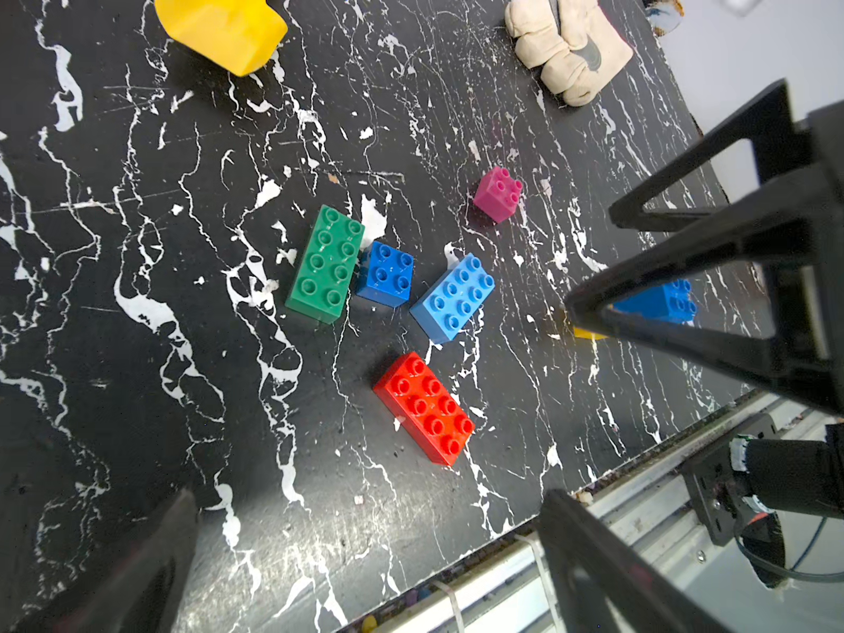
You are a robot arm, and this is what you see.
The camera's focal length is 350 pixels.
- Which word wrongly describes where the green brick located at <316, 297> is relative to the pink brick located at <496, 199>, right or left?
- right
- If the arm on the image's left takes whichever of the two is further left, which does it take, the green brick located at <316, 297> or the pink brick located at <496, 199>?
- the green brick
